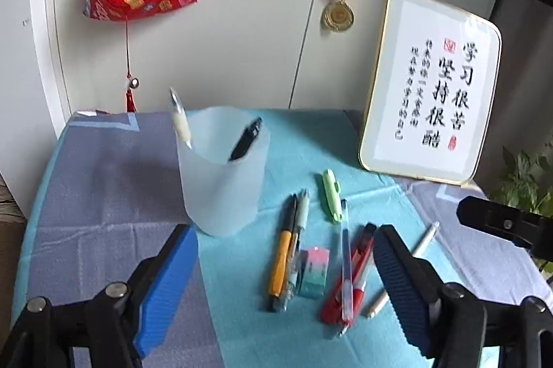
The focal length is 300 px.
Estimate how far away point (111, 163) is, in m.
0.30
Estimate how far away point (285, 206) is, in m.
0.31
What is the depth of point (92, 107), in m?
0.56
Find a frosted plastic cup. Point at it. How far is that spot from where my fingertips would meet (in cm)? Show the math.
Where the fingertips would meet: pixel (288, 230), depth ≈ 13.1 cm
Frosted plastic cup: pixel (220, 188), depth ≈ 22.5 cm
Forward = object depth - fingertip depth = 22.5 - 13.1 = 9.4 cm
Right of the fingertips ≈ -5.2 cm
Down from the fingertips ≈ -0.6 cm
Straight-line distance = √(forward² + right² + down²) = √(9.4² + (-5.2)² + (-0.6)²) = 10.8 cm
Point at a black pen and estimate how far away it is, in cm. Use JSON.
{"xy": [250, 133], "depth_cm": 19.9}
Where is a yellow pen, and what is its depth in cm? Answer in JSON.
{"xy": [280, 260], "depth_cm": 25.1}
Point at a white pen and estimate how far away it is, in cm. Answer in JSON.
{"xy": [179, 117], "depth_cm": 20.6}
